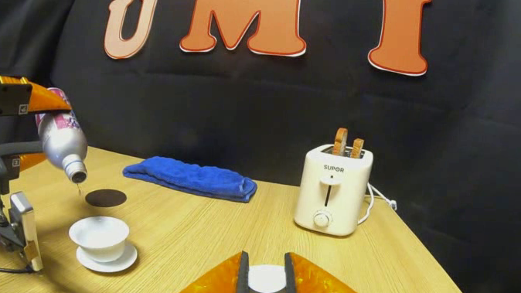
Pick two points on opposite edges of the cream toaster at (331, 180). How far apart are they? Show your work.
Real size ≈ 12.4 cm
Endpoints: (301, 173), (368, 189)
Apparent size = √((368 - 301)² + (189 - 173)²) = 69 px
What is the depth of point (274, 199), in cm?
60.9
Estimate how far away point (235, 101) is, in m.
0.661
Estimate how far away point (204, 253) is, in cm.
34.6
